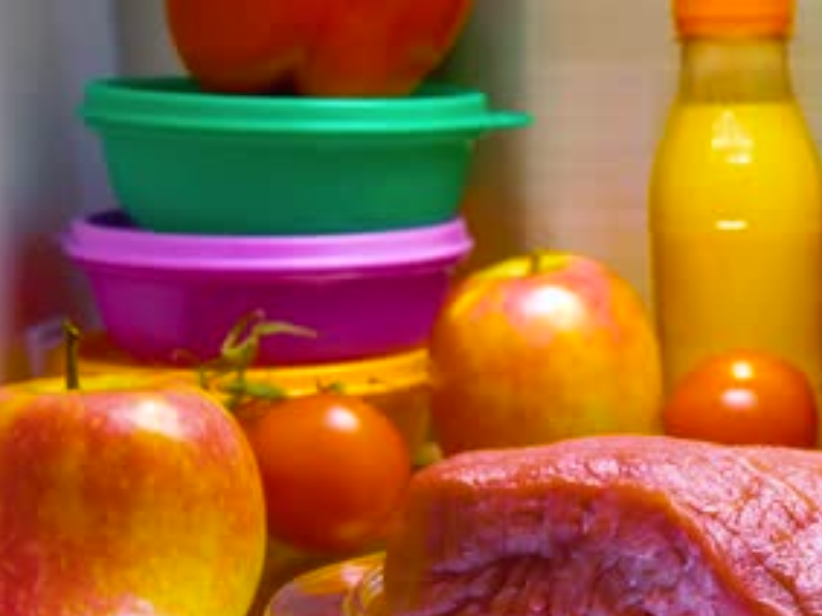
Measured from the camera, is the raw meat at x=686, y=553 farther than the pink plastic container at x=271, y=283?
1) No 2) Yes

1

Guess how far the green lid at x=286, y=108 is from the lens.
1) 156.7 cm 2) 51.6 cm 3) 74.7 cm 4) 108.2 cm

4

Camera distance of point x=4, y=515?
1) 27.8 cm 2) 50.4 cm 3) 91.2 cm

3

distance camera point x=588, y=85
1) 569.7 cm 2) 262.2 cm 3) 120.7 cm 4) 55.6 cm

3

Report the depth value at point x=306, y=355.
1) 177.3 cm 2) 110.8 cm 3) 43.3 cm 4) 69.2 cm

2

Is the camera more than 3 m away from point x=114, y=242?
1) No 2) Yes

1

